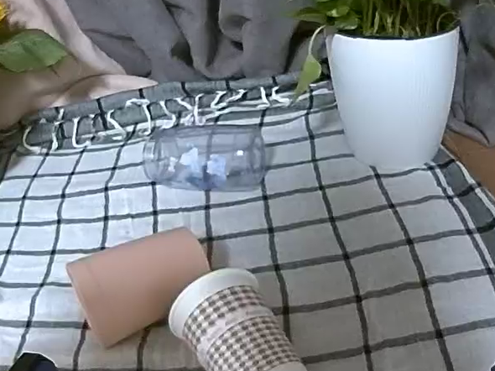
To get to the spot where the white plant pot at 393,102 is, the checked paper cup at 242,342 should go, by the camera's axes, 13.8 centimetres right, 18.9 centimetres up and 17.1 centimetres forward.
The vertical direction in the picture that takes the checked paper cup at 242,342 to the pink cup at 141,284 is up.
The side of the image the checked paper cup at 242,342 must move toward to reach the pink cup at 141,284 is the left.
